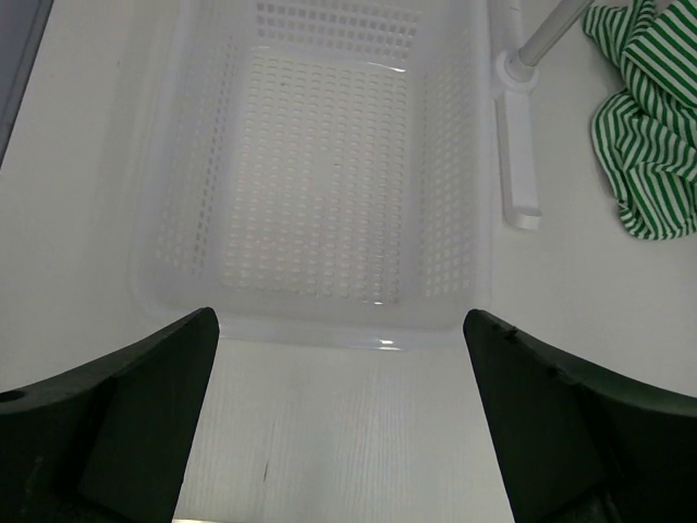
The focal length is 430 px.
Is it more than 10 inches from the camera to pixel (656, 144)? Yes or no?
Yes.
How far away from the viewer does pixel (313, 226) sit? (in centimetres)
41
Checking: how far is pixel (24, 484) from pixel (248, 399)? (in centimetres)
33
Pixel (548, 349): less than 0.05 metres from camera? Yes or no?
No.
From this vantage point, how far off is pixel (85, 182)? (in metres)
0.40
